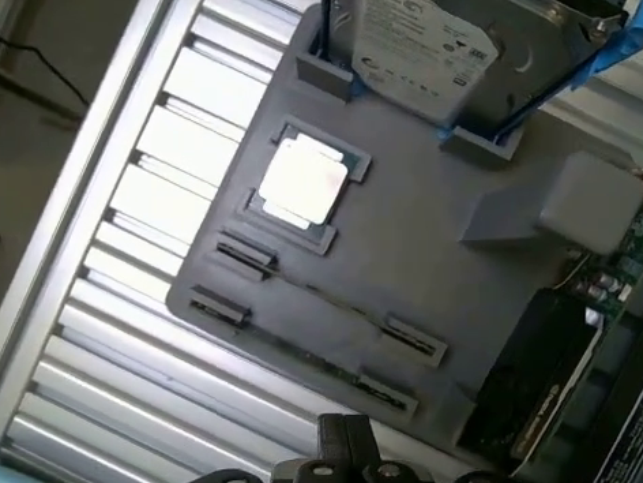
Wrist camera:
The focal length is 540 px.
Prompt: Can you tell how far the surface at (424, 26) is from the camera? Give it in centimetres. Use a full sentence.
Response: Seen from the camera, the surface at (424, 26) lies at a depth of 22.2 cm.

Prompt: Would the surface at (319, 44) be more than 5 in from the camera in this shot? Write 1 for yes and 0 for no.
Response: 1

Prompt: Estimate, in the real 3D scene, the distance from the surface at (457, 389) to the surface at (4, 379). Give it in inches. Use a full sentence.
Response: The distance from the surface at (457, 389) to the surface at (4, 379) is 11.2 in.

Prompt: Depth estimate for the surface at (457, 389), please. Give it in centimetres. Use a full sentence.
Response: From the lens, the surface at (457, 389) is about 31.2 cm away.

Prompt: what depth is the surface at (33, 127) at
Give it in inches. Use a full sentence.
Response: The surface at (33, 127) sits 46.7 in from the camera.

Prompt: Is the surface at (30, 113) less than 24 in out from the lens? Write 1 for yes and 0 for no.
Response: 0

